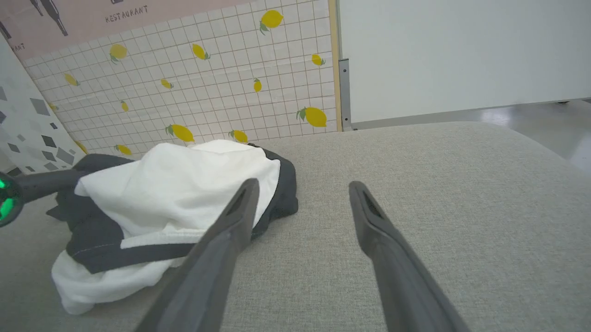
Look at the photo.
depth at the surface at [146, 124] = 1.015 m
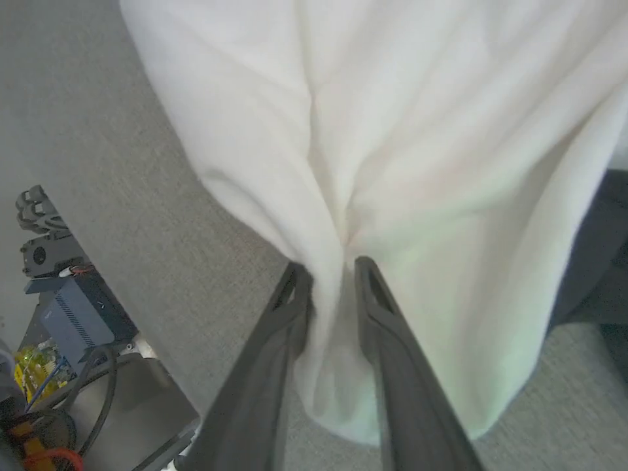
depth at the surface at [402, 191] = 0.119 m
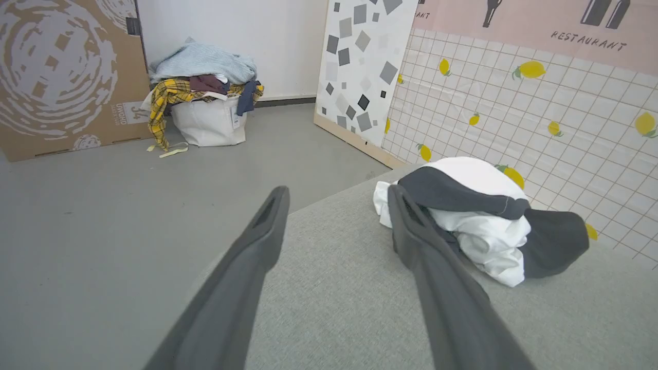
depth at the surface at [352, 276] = 0.273 m
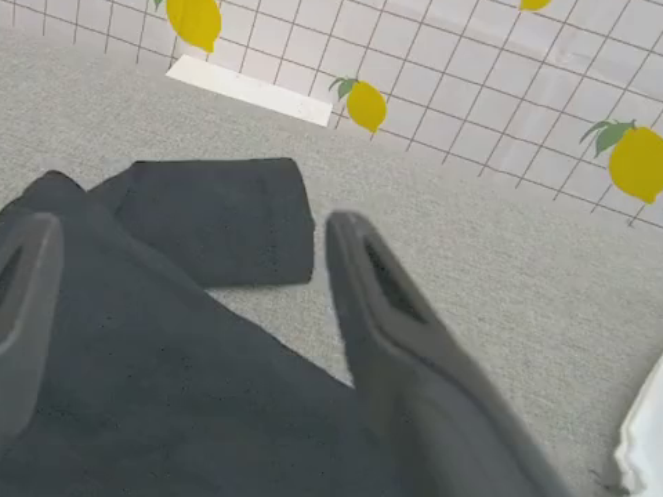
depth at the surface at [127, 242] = 0.253 m
